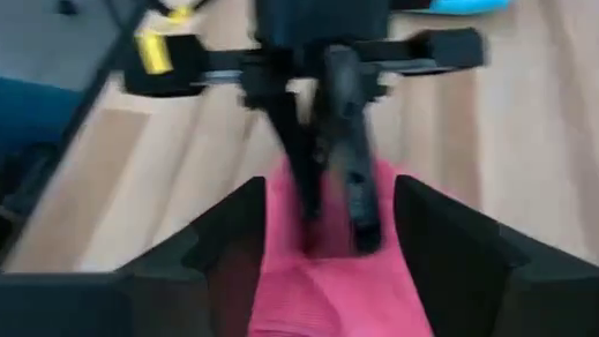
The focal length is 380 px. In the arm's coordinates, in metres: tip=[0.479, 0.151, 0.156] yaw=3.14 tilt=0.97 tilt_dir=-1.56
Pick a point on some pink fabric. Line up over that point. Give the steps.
Pink fabric: pixel (329, 296)
Where the gripper would land: (321, 294)
Error right in the image ≈ 0.004 m
Error up in the image ≈ -0.001 m
Image right, in the arm's axes = (cos(yaw), sin(yaw)) = (cos(3.14), sin(3.14)) = (-1.000, 0.002)
Image up, in the arm's axes = (-sin(yaw), cos(yaw)) = (-0.002, -1.000)
Move = error right · image right + error up · image up = 0.004 · (-1.000, 0.002) + (-0.001) · (-0.002, -1.000) = (-0.004, 0.001) m
Target = tip + move = (0.479, 0.151) + (-0.004, 0.001) = (0.475, 0.152) m
Length of the move = √((-0.004)² + 0.001²) = 0.004 m
Lined up before moving (within 0.02 m)? 0.004 < 0.02, so yes
